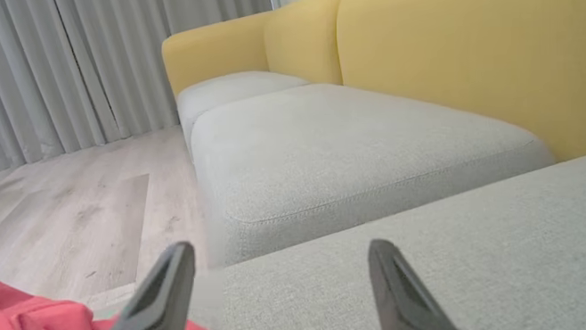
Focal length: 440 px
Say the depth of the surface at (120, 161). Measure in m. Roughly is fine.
~2.7 m

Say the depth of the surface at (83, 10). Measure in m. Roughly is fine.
~3.3 m

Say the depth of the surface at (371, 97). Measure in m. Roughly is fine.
~1.2 m

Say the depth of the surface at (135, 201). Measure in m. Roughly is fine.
~1.9 m

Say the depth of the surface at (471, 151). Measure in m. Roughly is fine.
~0.7 m

